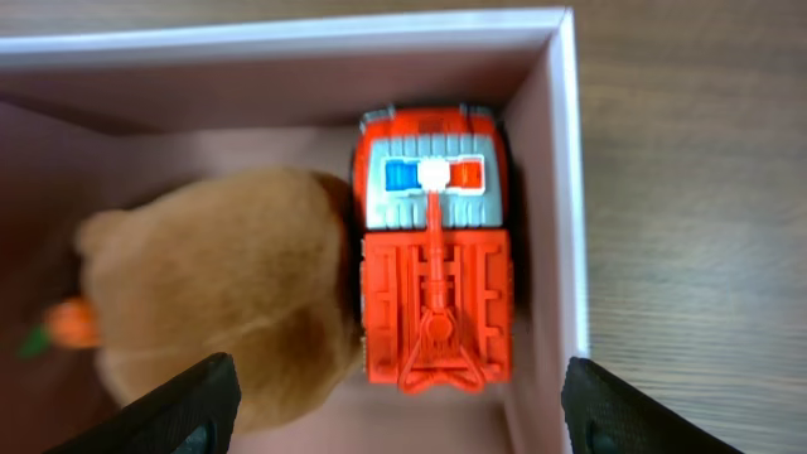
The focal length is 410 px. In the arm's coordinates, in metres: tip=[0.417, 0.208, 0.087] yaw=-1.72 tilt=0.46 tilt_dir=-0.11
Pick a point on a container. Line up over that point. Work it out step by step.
Container: at (141, 111)
Going straight down, the gripper lands at: (401, 345)
Error right in the picture ~ -0.104 m
Error up in the picture ~ 0.081 m
Picture right, in the arm's axes = (cos(yaw), sin(yaw)) = (cos(-1.72), sin(-1.72)) = (-0.149, -0.989)
Picture up, in the arm's axes = (-sin(yaw), cos(yaw)) = (0.989, -0.149)
Move = error right * picture right + error up * picture up = -0.104 * (-0.149, -0.989) + 0.081 * (0.989, -0.149) = (0.096, 0.091) m
New position = tip + move = (0.417, 0.208) + (0.096, 0.091) = (0.513, 0.299) m
Distance to move = sqrt(0.096**2 + 0.091**2) = 0.132 m
Already lined up (within 0.02 m)? 0.132 >= 0.02, so no
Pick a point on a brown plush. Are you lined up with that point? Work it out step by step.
Brown plush: at (214, 275)
Going straight down, the gripper lands at: (401, 345)
Error right in the picture ~ -0.054 m
Error up in the picture ~ 0.021 m
Picture right, in the arm's axes = (cos(yaw), sin(yaw)) = (cos(-1.72), sin(-1.72)) = (-0.149, -0.989)
Picture up, in the arm's axes = (-sin(yaw), cos(yaw)) = (0.989, -0.149)
Move = error right * picture right + error up * picture up = -0.054 * (-0.149, -0.989) + 0.021 * (0.989, -0.149) = (0.029, 0.050) m
New position = tip + move = (0.417, 0.208) + (0.029, 0.050) = (0.446, 0.258) m
Distance to move = sqrt(0.029**2 + 0.050**2) = 0.058 m
Lined up (within 0.02 m)? 0.058 >= 0.02, so no
